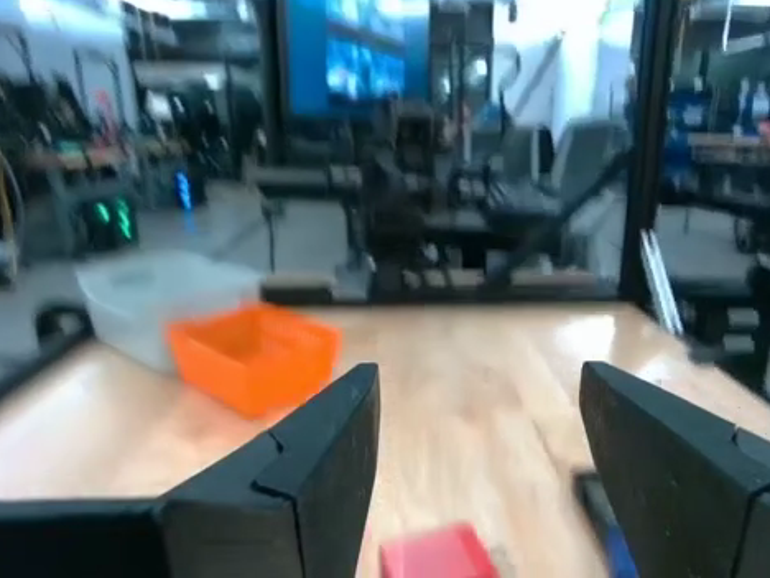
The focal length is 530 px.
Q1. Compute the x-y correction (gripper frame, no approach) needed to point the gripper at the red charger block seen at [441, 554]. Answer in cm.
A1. left: 0.4 centimetres and down: 17.9 centimetres

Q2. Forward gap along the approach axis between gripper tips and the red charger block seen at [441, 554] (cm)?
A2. ~12.5 centimetres

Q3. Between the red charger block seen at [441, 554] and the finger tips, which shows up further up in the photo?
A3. the finger tips

